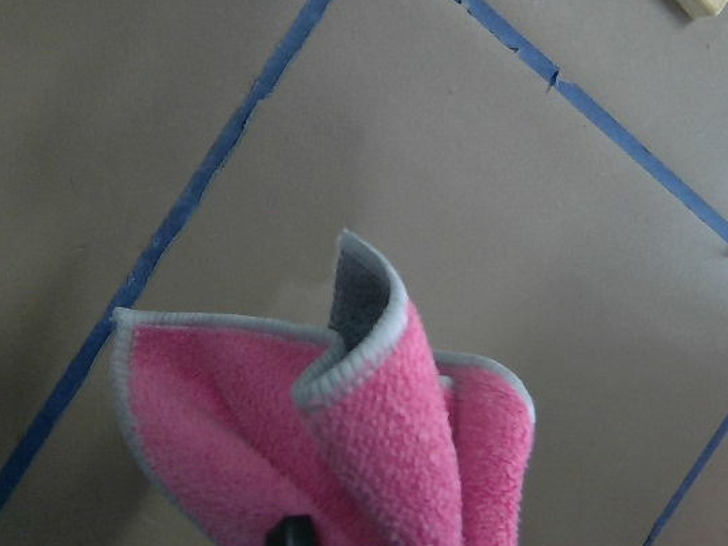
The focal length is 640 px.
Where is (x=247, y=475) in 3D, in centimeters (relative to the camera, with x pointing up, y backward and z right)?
(-5.5, -17.5, -3.1)

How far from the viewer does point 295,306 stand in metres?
0.33

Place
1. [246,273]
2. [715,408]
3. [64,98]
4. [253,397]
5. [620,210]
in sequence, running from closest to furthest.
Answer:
1. [253,397]
2. [64,98]
3. [246,273]
4. [620,210]
5. [715,408]

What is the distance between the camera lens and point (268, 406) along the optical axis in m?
0.19

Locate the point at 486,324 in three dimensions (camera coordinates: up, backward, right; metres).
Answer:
(-0.030, -0.368, 0.072)

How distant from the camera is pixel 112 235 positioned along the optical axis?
297 millimetres

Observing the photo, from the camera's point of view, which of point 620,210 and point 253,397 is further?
point 620,210

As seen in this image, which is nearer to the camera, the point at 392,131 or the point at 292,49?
the point at 292,49

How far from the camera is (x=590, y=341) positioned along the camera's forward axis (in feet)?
1.29

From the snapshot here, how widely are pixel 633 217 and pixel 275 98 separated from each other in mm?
224

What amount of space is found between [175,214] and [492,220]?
16.8 centimetres

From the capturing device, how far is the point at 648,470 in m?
0.43

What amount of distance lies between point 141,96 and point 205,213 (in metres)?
0.06

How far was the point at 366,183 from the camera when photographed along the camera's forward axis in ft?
1.07

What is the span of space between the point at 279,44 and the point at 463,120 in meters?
0.10

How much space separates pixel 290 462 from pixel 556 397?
262mm

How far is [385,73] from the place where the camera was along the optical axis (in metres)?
0.31

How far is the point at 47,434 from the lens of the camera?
310mm

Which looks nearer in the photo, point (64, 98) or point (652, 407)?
point (64, 98)

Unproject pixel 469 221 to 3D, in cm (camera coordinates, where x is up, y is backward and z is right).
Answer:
(2.8, -34.8, 5.8)

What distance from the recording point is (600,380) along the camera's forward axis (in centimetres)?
40.3

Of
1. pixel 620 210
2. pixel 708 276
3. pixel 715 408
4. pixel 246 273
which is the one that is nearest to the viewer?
pixel 246 273

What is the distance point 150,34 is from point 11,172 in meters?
0.09
